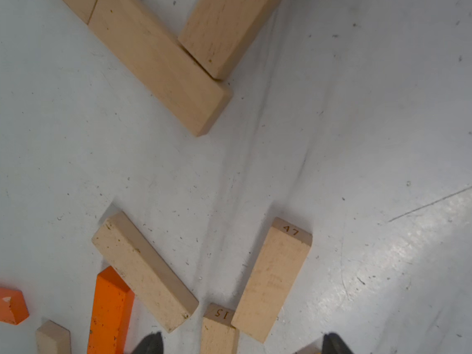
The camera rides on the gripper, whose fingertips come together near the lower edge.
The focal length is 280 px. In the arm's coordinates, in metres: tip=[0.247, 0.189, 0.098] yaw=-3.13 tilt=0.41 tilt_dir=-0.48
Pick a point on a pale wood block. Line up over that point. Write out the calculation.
Pale wood block: pixel (287, 242)
Going straight down, the gripper lands at: (288, 253)
Offset right in the picture ≈ -0.001 m
Offset up in the picture ≈ 0.006 m
Picture right, in the arm's axes = (cos(yaw), sin(yaw)) = (cos(-3.13), sin(-3.13)) = (-1.000, -0.012)
Picture up, in the arm's axes = (-sin(yaw), cos(yaw)) = (0.012, -1.000)
Move = offset right × picture right + offset up × picture up = -0.001 × (-1.000, -0.012) + 0.006 × (0.012, -1.000) = (0.001, -0.006) m
Goal = tip + move = (0.247, 0.189) + (0.001, -0.006) = (0.248, 0.183) m
Length of the move = √(0.001² + (-0.006)²) = 0.006 m
Lined up before moving (within 0.02 m)? 0.006 < 0.02, so yes
